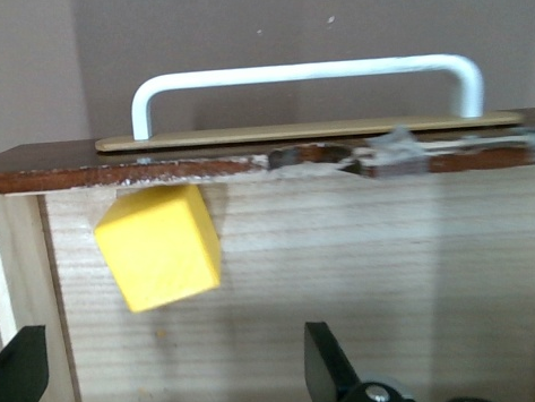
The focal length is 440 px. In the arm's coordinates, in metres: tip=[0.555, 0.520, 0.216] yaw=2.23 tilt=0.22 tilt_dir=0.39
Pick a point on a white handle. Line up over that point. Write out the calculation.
White handle: at (457, 65)
Spot straight below the gripper: (187, 266)
Offset right in the image ≈ 0.125 m
Offset up in the image ≈ 0.090 m
Image right, in the arm's axes = (cos(yaw), sin(yaw)) = (cos(2.23), sin(2.23)) = (-0.612, 0.790)
Image up, in the arm's axes = (-sin(yaw), cos(yaw)) = (-0.790, -0.612)
Move = offset right × image right + offset up × image up = 0.125 × (-0.612, 0.790) + 0.090 × (-0.790, -0.612) = (-0.148, 0.044) m
Goal = tip + move = (0.555, 0.520) + (-0.148, 0.044) = (0.407, 0.564) m
Distance to move = √((-0.148)² + 0.044²) = 0.154 m
Lined up to begin with (within 0.02 m)? 0.154 ≥ 0.02, so no
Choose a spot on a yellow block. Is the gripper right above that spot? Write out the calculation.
Yellow block: at (155, 237)
Spot straight below the gripper: (187, 266)
Offset right in the image ≈ -0.014 m
Offset up in the image ≈ 0.015 m
Image right, in the arm's axes = (cos(yaw), sin(yaw)) = (cos(2.23), sin(2.23)) = (-0.612, 0.790)
Image up, in the arm's axes = (-sin(yaw), cos(yaw)) = (-0.790, -0.612)
Move = offset right × image right + offset up × image up = -0.014 × (-0.612, 0.790) + 0.015 × (-0.790, -0.612) = (-0.003, -0.020) m
Goal = tip + move = (0.555, 0.520) + (-0.003, -0.020) = (0.552, 0.500) m
Distance to move = √((-0.003)² + (-0.020)²) = 0.02022 m
Lined up (within 0.02 m)? 0.02022 ≥ 0.02, so no
